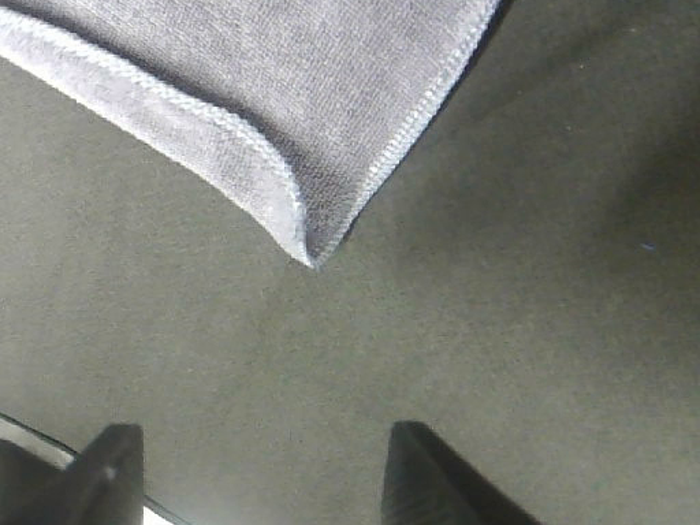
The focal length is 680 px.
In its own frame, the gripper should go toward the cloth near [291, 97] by 1.0 centimetres right and 5.6 centimetres up.
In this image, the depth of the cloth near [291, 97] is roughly 19.4 centimetres.
